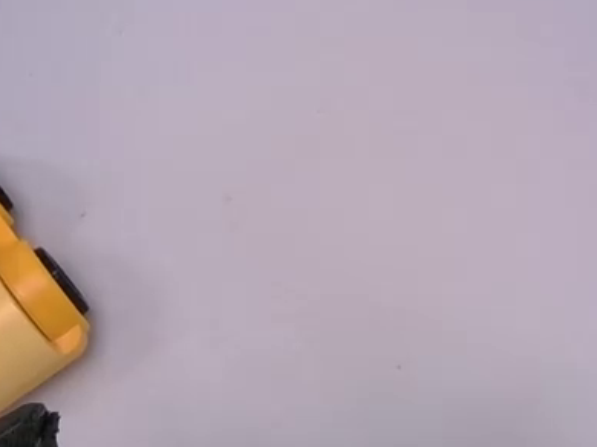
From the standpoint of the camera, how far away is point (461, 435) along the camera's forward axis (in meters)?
0.21

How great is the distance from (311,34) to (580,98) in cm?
13.3

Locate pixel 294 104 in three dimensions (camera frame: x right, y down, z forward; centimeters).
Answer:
(-0.1, -5.1, 26.0)

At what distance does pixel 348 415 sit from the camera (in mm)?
210

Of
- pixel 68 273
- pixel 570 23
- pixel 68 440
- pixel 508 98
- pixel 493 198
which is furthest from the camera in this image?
pixel 570 23

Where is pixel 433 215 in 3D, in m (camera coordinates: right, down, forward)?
(0.056, -0.003, 0.245)

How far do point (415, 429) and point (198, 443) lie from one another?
0.07 meters

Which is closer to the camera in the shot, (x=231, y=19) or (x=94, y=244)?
(x=94, y=244)

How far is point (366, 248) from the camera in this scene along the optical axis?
236 mm

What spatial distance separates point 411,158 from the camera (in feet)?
0.84

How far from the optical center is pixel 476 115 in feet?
0.88

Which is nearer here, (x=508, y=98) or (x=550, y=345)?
(x=550, y=345)

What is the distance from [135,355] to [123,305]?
19 mm

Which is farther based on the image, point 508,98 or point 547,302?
point 508,98

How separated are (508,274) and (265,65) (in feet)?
0.45

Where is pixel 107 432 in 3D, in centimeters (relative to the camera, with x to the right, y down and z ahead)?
(-6.2, 6.8, 20.1)

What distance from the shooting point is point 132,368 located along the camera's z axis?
0.689 feet

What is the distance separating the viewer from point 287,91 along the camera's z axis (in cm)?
26.3

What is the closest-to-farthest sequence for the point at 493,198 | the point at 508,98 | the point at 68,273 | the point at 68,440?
1. the point at 68,440
2. the point at 68,273
3. the point at 493,198
4. the point at 508,98

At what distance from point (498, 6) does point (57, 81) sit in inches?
8.33

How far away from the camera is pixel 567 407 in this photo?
0.711 feet

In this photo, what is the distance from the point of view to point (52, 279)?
190mm

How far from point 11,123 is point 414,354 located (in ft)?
0.59
